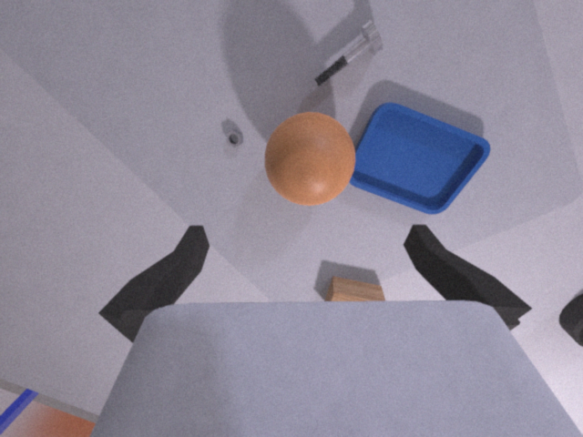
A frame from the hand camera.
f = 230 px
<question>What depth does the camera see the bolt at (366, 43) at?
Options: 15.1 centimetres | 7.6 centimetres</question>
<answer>15.1 centimetres</answer>
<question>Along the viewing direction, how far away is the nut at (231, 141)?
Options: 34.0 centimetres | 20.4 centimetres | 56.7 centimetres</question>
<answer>20.4 centimetres</answer>
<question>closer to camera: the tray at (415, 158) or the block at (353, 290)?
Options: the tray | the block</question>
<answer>the tray</answer>
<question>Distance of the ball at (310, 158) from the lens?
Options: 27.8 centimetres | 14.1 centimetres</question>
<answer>14.1 centimetres</answer>
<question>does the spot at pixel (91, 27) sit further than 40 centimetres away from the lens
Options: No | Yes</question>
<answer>No</answer>
